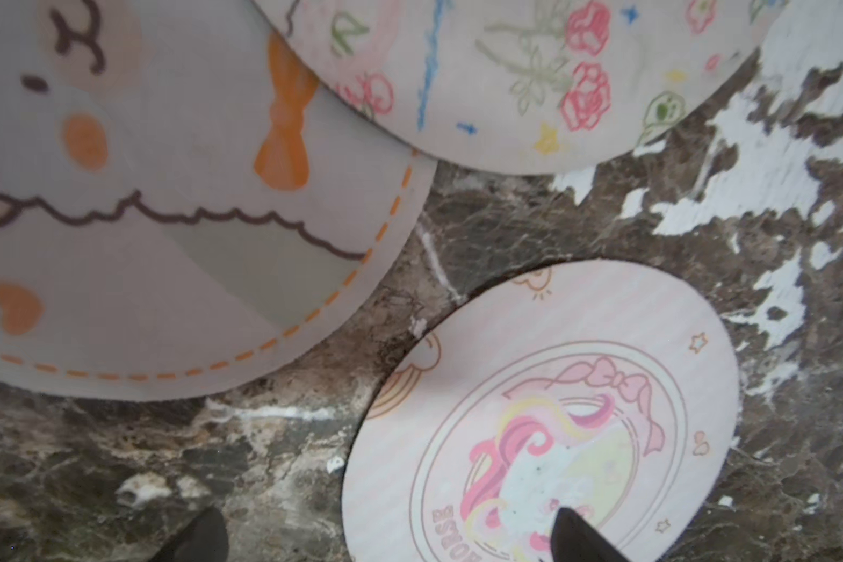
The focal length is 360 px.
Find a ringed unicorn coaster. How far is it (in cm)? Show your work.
Pixel: (564, 397)
Endpoints: (351, 554), (728, 335)
Size in the image = √((728 − 351)² + (554 − 335)²) = 436 px
True size ≈ 17.4 cm
Depth = focal length × true size / size in the image = 360 × 17.4 / 436 = 14.4 cm
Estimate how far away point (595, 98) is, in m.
0.106
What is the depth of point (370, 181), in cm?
10.2
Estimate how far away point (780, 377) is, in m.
0.163
